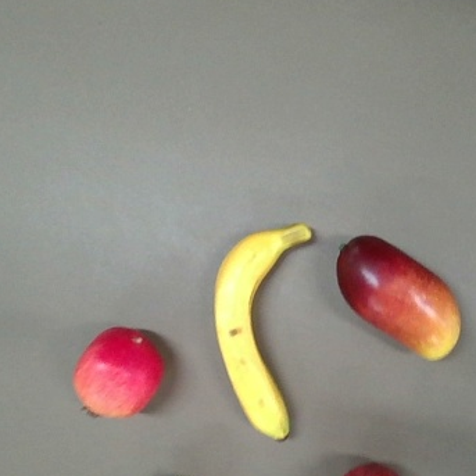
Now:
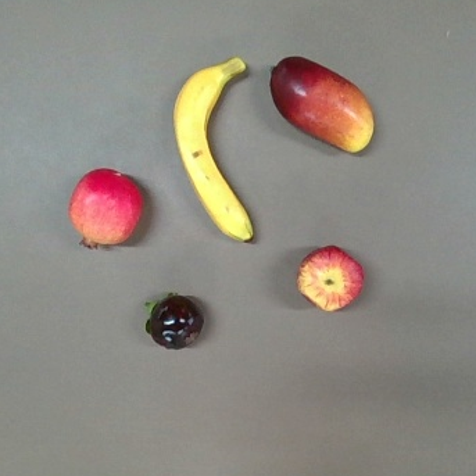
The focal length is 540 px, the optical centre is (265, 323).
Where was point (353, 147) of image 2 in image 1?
[429, 354]
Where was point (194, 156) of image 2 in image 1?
[232, 333]
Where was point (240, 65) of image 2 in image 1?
[305, 234]
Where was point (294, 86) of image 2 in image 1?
[366, 273]
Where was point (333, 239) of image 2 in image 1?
[389, 452]
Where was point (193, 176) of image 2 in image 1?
[226, 357]
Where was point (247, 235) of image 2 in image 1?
[281, 434]
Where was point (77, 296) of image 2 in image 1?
[73, 458]
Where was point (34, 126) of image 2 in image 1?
[60, 262]
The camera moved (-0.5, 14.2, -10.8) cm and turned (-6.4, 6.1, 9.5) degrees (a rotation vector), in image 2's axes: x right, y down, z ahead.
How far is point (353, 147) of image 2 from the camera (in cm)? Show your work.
In image 1: (429, 354)
Lens distortion: small
Corrected for the turn = (429, 354) rotated by (6.4, -6.1, -9.5) degrees = (366, 272)
Parallax in y = 272 - 147 = 125 px
Pixels from centre = 272 - 323 = -51 px
Depth = (focal length * move down - pixels from centre * move ahead) / parallax = (540 * 14.2 - (-51) * (-10.8)) / 125 = (7668 - 550.8) / 125 = 7117.2 / 125 = 56.9 cm
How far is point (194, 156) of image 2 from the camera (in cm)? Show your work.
In image 1: (232, 333)
Lens distortion: small
Corrected for the turn = (232, 333) rotated by (6.4, -6.1, -9.5) degrees = (171, 283)
Parallax in y = 283 - 156 = 127 px
Pixels from centre = 283 - 323 = -40 px
Depth = (focal length * move down - pixels from centre * move ahead) / parallax = (540 * 14.2 - (-40) * (-10.8)) / 127 = (7668 - 432) / 127 = 7236 / 127 = 57.0 cm
